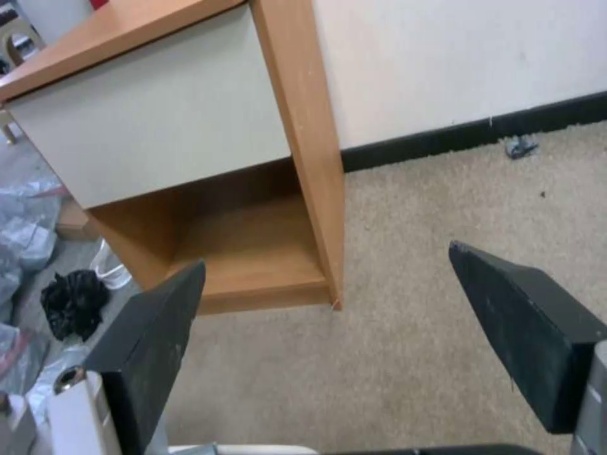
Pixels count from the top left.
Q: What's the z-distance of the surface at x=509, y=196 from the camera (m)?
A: 0.628 m
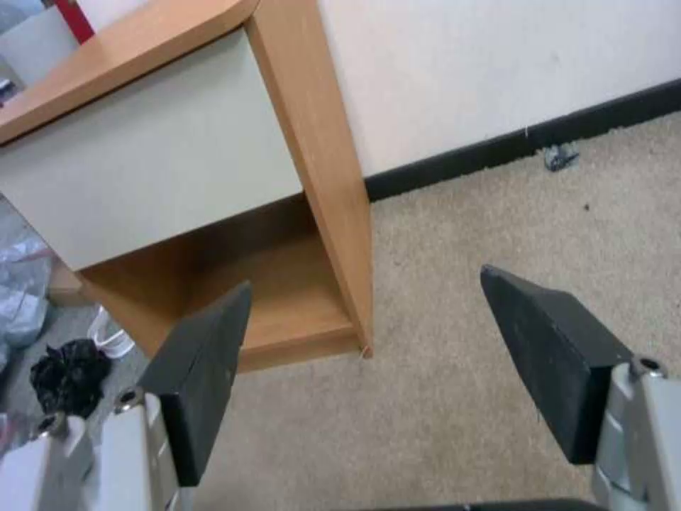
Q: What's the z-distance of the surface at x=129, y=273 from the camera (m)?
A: 0.609 m
